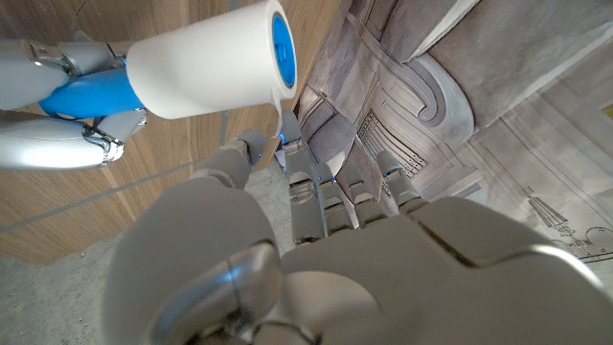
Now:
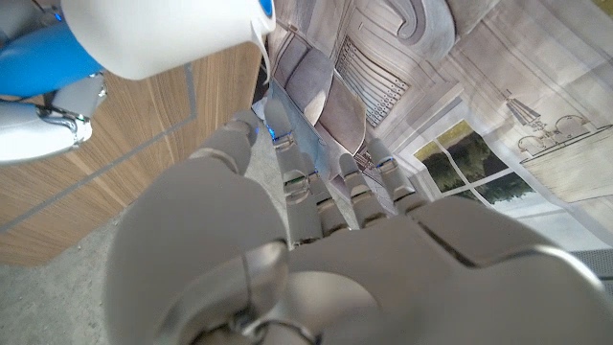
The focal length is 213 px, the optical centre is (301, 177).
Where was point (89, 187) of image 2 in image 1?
[110, 199]
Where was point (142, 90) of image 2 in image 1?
[181, 126]
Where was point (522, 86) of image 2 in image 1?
[545, 187]
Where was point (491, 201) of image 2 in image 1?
hidden
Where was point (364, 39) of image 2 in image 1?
[386, 115]
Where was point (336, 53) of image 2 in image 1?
[359, 121]
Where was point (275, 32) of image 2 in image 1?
[307, 95]
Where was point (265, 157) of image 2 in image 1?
[278, 203]
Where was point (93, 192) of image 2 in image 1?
[112, 204]
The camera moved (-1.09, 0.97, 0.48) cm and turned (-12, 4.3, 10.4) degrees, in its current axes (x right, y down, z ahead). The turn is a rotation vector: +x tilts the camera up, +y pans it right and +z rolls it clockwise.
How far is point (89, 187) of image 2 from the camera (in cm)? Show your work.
Same point in image 1: (110, 199)
Lens distortion: small
With the camera's turn undone = (110, 199) rotated by (12, -4.3, -10.4) degrees = (86, 192)
Parallax in y = 192 - 187 = 5 px, too small to triangulate
Depth by eye ≈ 48.4 cm
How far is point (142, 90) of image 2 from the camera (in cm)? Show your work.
Same point in image 1: (181, 126)
Lens distortion: small, but non-square pixels can throw off triangulation
Depth by eye ≈ 41.7 cm
